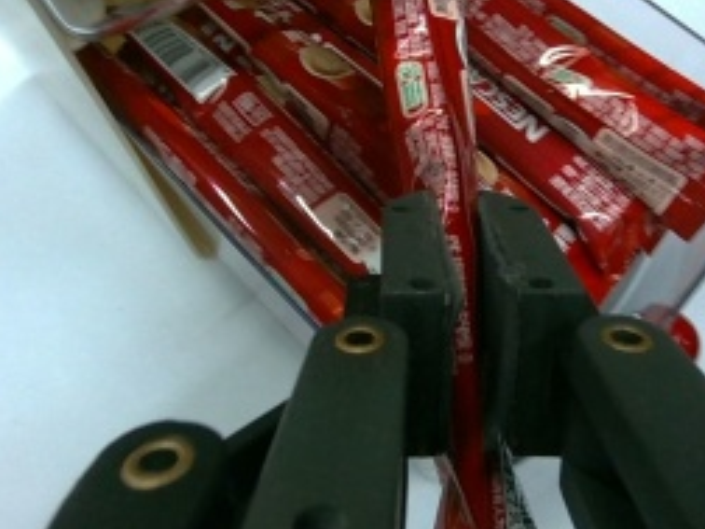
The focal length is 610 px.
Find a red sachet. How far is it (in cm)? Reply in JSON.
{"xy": [320, 200], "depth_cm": 14.0}
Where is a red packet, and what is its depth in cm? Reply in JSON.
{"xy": [211, 177], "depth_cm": 13.7}
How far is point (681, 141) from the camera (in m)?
0.150
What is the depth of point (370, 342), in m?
0.072
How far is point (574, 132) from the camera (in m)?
0.162
